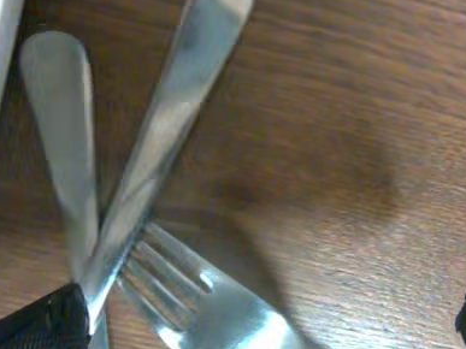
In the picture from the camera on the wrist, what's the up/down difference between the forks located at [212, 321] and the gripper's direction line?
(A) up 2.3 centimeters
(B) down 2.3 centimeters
B
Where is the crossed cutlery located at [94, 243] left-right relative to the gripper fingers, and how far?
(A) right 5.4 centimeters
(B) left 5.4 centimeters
B
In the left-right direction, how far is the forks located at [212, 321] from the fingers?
Left 1.9 centimeters.
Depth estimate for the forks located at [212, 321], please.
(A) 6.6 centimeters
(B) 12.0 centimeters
B
